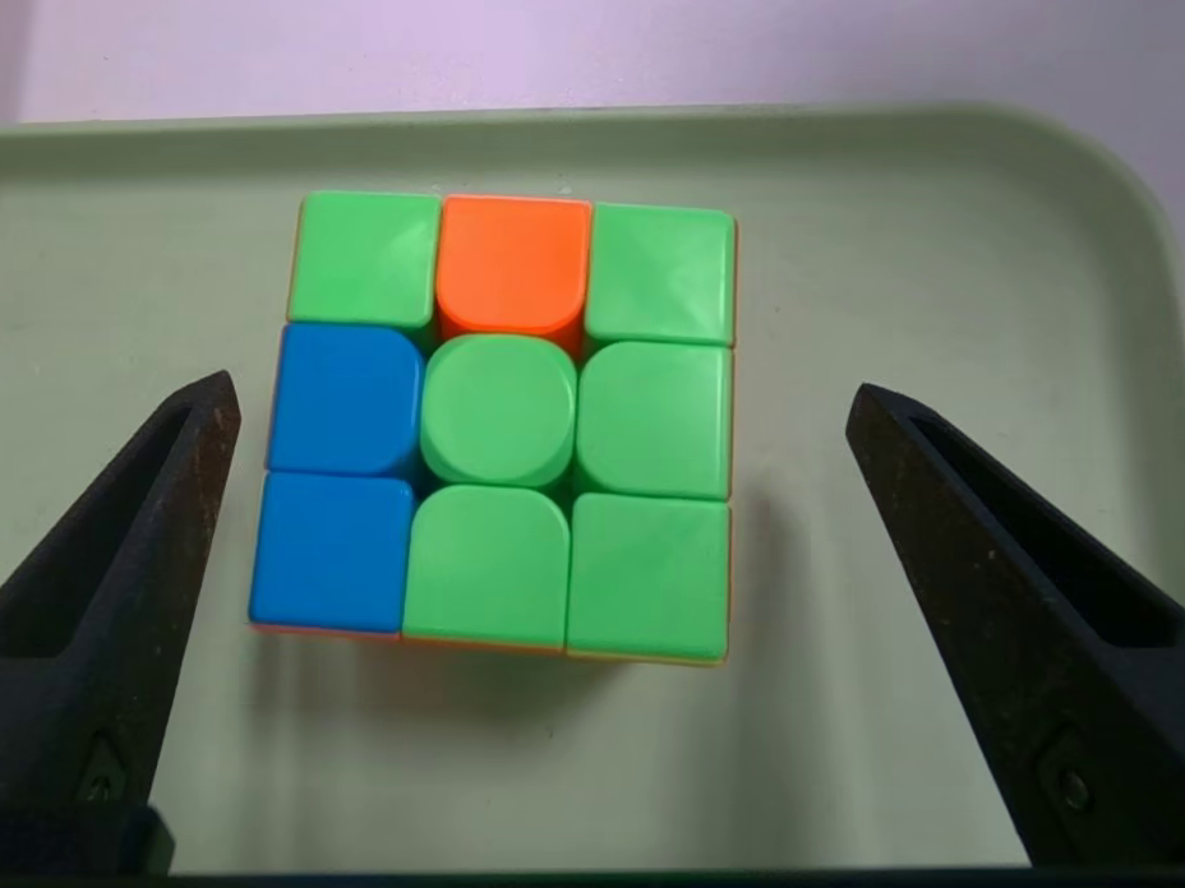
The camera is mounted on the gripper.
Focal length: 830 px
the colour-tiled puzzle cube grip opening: 54 millimeters
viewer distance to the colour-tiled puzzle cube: 96 millimeters
